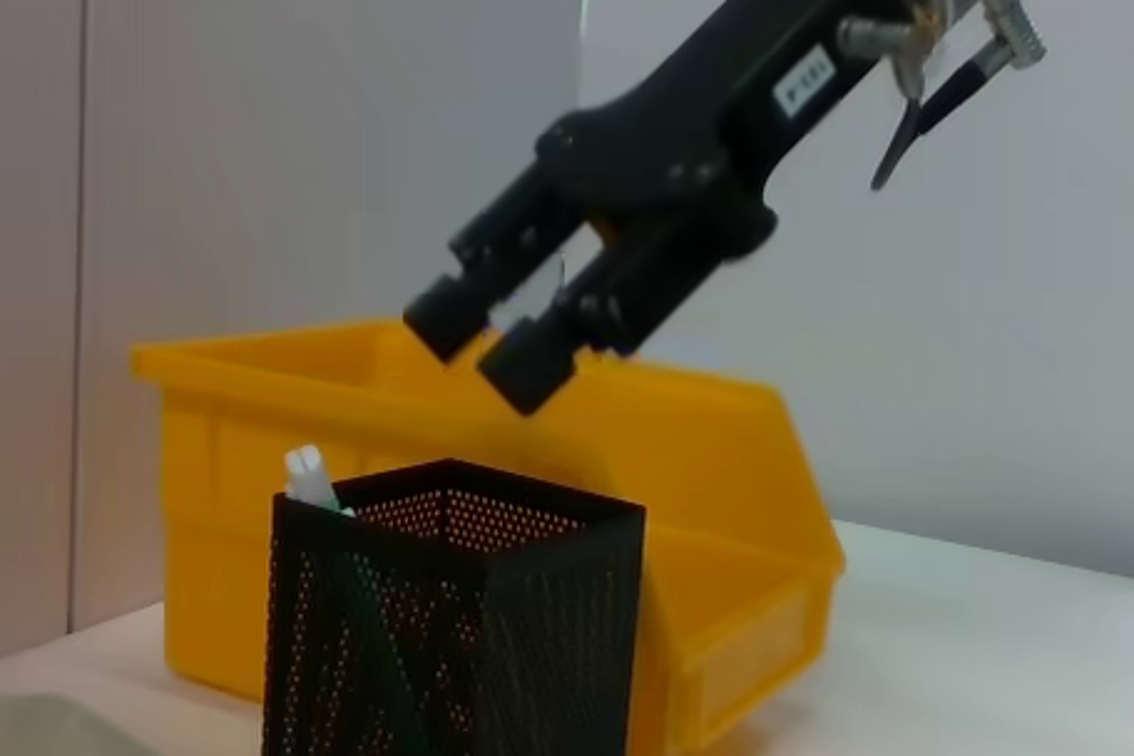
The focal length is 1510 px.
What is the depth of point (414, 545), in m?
0.360
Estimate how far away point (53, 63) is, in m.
0.525
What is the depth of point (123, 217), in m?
0.566
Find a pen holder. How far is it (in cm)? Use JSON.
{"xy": [451, 642], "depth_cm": 35.9}
